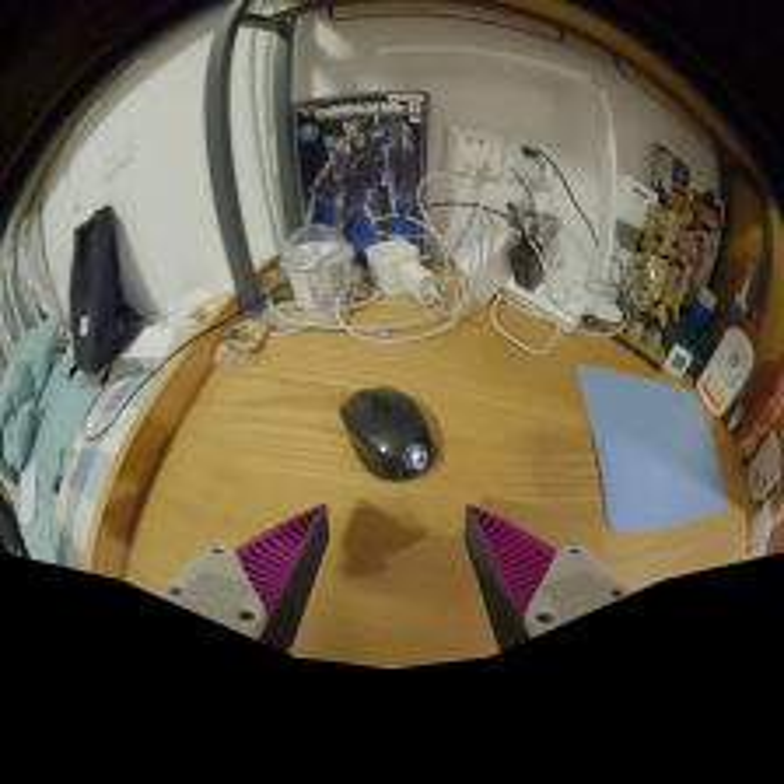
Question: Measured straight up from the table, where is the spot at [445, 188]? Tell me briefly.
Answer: It's 5 in up.

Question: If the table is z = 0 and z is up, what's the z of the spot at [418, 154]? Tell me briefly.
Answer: Its height is 8 in.

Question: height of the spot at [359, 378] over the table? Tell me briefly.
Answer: It's 0 in up.

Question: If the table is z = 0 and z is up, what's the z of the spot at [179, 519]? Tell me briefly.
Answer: It's 0 in up.

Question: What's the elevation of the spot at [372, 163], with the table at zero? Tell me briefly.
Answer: It's 7 in up.

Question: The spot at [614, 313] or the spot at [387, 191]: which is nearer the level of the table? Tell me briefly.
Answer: The spot at [614, 313] is lower.

